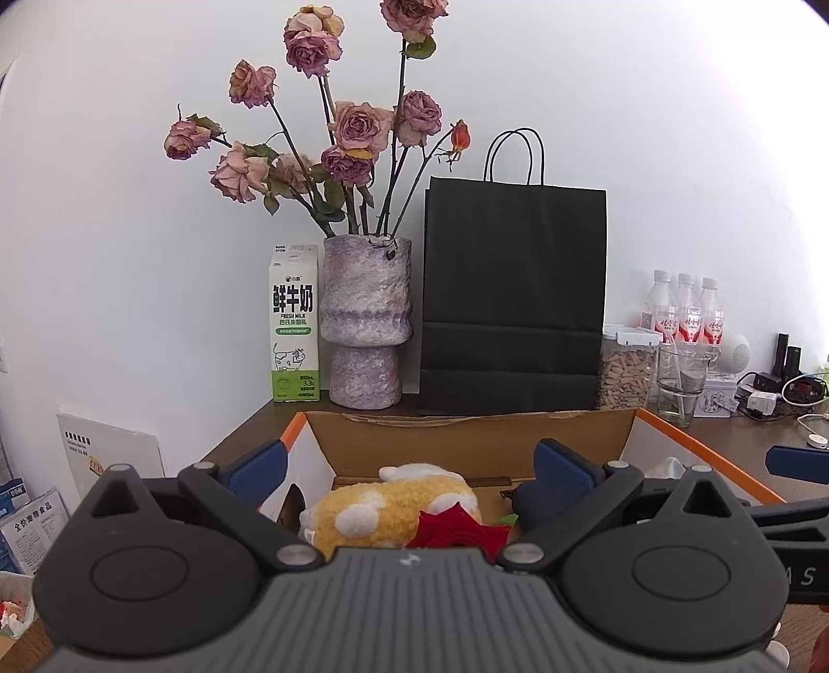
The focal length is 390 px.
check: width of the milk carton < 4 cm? no
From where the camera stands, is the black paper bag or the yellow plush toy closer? the yellow plush toy
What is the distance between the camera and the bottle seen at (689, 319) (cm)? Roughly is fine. about 55 cm
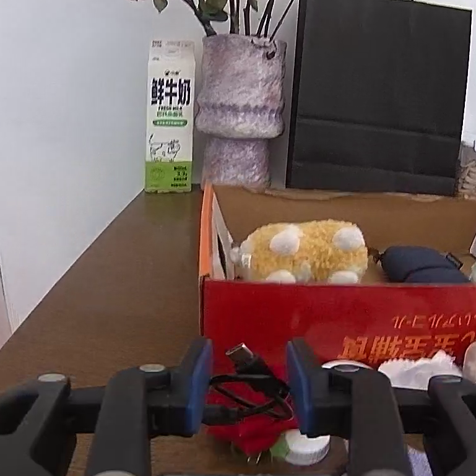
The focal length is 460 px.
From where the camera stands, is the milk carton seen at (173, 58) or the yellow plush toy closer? the yellow plush toy
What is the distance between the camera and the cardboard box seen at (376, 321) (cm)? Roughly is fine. about 28 cm
